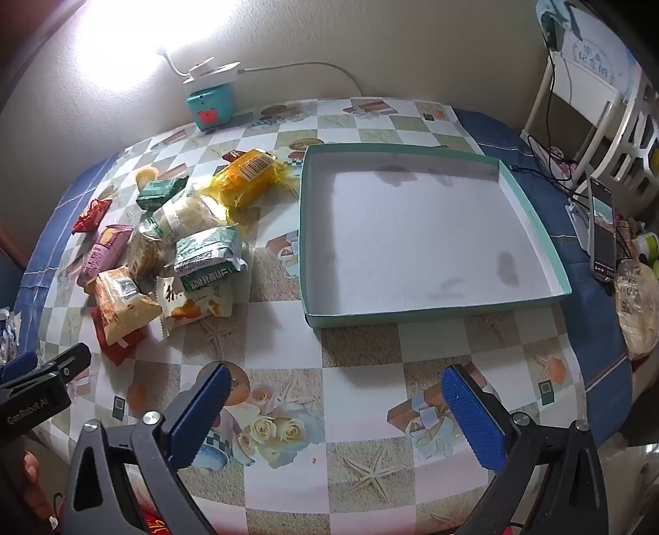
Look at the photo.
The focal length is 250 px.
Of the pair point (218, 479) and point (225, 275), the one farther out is point (225, 275).
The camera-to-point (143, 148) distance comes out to forty centimetres.
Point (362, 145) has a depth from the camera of twenty-nine centimetres.
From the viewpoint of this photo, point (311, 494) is fifteen centimetres away.
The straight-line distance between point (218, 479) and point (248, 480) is three centimetres.
